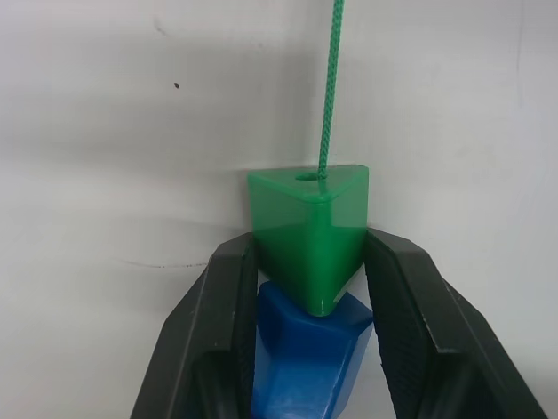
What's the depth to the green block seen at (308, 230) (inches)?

3.0in.

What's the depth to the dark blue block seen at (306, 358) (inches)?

3.5in.

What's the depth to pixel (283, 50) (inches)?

3.7in.

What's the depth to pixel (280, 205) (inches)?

3.3in.

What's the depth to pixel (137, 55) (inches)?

3.7in.

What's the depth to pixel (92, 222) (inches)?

4.2in.

